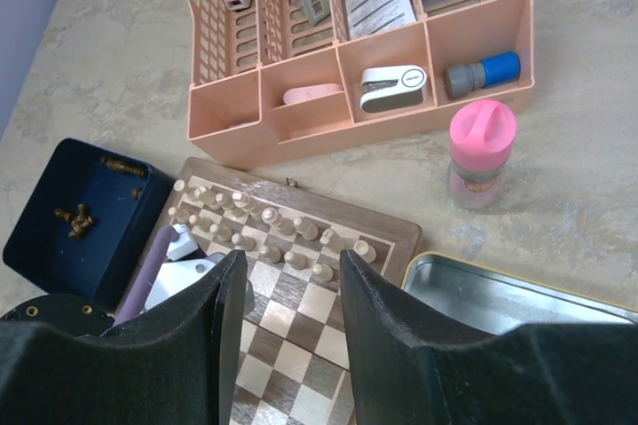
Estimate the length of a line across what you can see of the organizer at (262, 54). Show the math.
Actual size ≈ 33.6 cm
Edges: (191, 84), (533, 84)
Size in pixels = 533 - 191 = 342 px
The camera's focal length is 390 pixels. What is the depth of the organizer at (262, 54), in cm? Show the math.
Depth = focal length · actual size / size in pixels = 390 · 33.6 / 342 = 38.3 cm
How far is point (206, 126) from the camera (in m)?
0.425
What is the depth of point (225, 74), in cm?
48.6
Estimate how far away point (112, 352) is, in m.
0.044
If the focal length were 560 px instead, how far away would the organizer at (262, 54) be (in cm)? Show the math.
Depth = focal length · actual size / size in pixels = 560 · 33.6 / 342 = 55.0 cm
